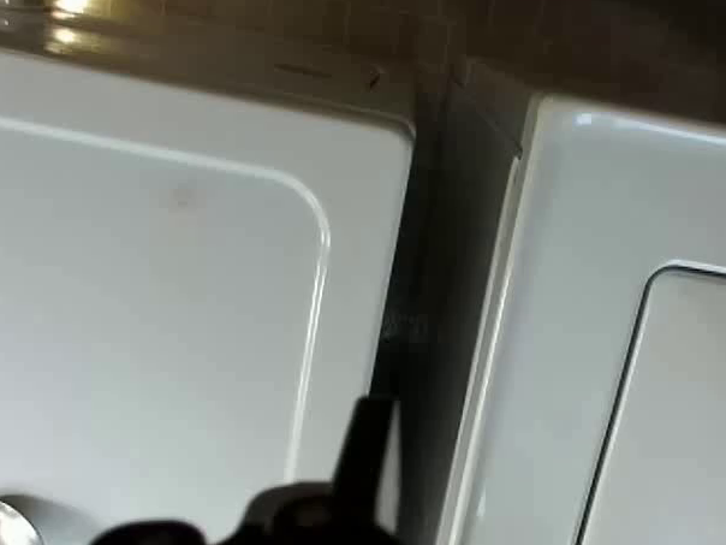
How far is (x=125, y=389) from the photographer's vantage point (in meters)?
0.532

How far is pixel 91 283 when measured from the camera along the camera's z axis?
1.694 feet

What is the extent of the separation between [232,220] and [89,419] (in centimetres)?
15.1

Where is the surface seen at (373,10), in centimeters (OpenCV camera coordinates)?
(1.9, -38.6, 134.2)

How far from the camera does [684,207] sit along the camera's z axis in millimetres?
486

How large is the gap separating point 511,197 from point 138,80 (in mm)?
208

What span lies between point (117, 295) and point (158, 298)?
2.3 cm

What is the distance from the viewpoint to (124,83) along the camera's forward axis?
48.6 cm

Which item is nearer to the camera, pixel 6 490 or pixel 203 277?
pixel 203 277

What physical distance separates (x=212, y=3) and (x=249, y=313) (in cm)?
95.1

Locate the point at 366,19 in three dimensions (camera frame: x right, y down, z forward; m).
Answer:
(0.008, -0.372, 1.345)

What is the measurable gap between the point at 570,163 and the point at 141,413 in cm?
28.9

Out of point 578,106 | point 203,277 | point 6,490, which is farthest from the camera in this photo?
point 6,490

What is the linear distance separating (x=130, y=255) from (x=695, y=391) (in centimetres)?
34.0

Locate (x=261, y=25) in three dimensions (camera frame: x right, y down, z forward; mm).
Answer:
(-146, -362, 1360)

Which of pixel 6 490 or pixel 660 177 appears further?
pixel 6 490

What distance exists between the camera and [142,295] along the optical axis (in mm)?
516

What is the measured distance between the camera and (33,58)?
48.8 cm

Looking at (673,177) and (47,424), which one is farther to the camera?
(47,424)

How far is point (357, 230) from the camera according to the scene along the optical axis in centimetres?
49.6

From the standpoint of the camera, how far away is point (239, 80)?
1.728ft

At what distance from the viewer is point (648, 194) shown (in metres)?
0.484

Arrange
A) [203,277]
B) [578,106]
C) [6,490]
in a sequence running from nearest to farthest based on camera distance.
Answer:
[578,106]
[203,277]
[6,490]
